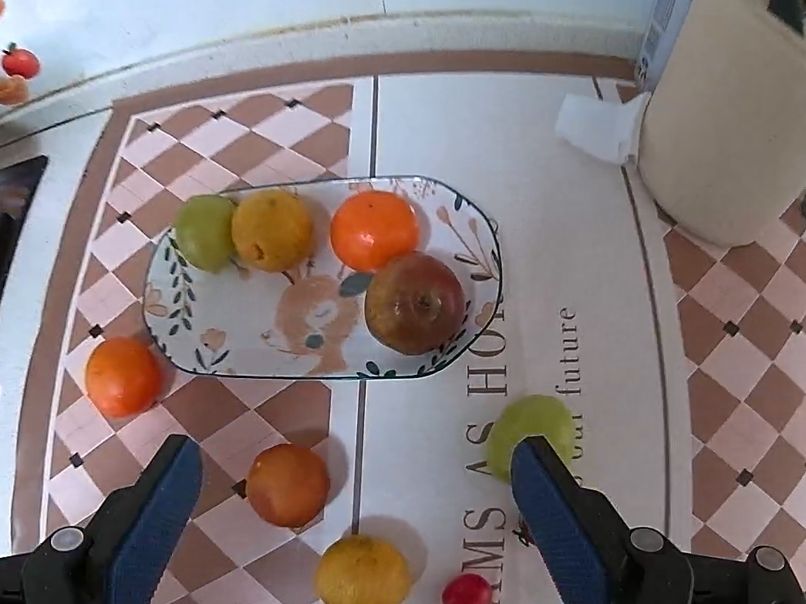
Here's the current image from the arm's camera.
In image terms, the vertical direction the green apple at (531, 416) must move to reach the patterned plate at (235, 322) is up.
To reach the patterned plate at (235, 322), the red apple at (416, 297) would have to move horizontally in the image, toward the left.
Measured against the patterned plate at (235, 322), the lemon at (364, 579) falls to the right in the image.
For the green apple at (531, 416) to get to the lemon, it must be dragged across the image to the left.
